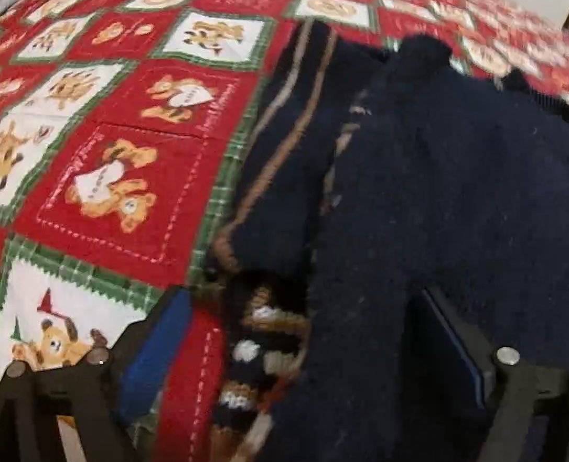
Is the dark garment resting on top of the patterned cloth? Yes, it is.
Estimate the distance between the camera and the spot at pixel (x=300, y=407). ~7.1 centimetres.
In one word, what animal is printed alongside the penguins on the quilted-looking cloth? Bears; no penguins are evident.
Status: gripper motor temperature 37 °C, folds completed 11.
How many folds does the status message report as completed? The status message reports 11 completed folds.
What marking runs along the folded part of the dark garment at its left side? Tan or brown stripes.
